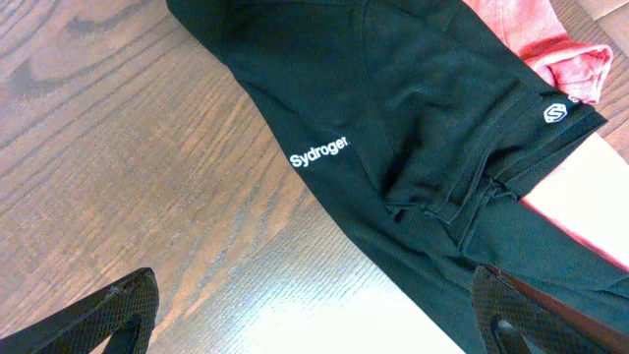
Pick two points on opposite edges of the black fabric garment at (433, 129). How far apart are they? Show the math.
Actual span ≈ 22.2 cm
Edge pixels: (340, 226), (510, 52)
Span in pixels = sqrt((510 - 340)^2 + (226 - 52)^2) = 243 px
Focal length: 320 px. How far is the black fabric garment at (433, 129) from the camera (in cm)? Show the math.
Distance = focal length * actual span / span in pixels = 320 * 22.2 / 243 = 29.2 cm
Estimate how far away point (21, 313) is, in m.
0.30
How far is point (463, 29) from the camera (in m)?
0.29
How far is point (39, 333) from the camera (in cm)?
6.3
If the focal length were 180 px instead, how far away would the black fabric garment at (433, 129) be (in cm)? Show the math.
Distance = focal length * actual span / span in pixels = 180 * 22.2 / 243 = 16.4 cm
